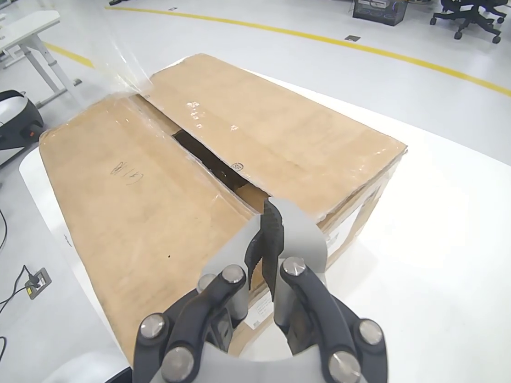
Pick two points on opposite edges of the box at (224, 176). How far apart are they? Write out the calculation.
Actual span ≈ 24.4 cm
Opposite edges: (76, 249), (347, 117)
Apparent span = √((347 − 76)² + (249 − 117)²) = 301 px
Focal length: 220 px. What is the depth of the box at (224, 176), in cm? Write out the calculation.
Depth = focal length × actual span / apparent span = 220 × 24.4 / 301 = 17.8 cm
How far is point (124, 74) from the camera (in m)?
0.237
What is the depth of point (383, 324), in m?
0.253
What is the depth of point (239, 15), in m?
2.435
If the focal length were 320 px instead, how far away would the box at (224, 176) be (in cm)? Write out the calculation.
Depth = focal length × actual span / apparent span = 320 × 24.4 / 301 = 25.9 cm
